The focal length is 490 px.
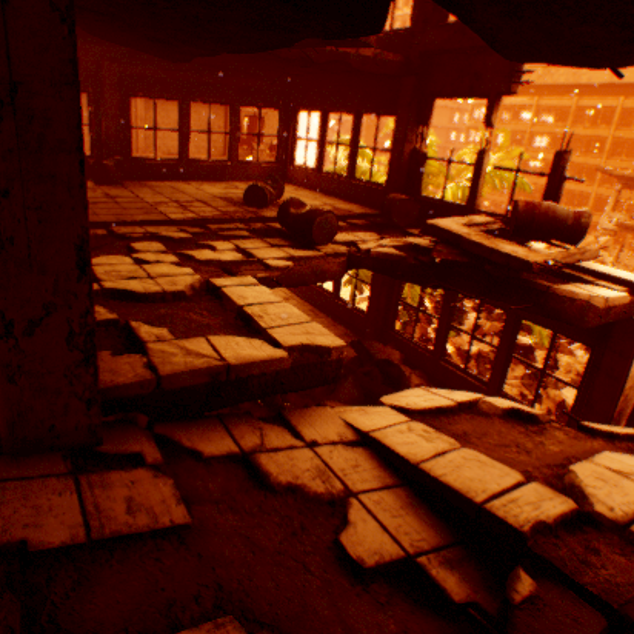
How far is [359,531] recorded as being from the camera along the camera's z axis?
119 inches

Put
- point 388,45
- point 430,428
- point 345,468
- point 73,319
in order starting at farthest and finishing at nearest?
1. point 388,45
2. point 430,428
3. point 345,468
4. point 73,319

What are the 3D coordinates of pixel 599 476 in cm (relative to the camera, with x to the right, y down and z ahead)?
(191, 108, 355)

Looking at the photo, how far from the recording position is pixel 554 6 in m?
3.15

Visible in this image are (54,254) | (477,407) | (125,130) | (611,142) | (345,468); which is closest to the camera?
(54,254)

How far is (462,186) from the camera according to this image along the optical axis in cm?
1420

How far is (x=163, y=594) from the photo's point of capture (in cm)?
229

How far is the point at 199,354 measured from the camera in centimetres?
373

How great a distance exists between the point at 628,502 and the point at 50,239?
3.77 metres

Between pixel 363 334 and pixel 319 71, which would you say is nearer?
pixel 319 71

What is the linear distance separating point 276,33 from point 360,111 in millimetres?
7826

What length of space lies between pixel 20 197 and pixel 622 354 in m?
7.30

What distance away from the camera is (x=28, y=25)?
2.13 metres

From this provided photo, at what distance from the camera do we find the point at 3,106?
7.16ft

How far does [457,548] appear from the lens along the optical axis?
3.13 metres

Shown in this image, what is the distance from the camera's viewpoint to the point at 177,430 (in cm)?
351

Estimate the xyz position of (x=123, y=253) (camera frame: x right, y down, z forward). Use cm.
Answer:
(-265, -87, 649)

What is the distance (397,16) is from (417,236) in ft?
271

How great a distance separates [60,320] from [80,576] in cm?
132

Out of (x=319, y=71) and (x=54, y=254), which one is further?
(x=319, y=71)

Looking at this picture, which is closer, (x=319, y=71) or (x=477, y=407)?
(x=477, y=407)

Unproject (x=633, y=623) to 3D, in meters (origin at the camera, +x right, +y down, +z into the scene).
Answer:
(1.52, 1.49, 2.55)

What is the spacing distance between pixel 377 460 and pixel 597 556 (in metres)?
1.47
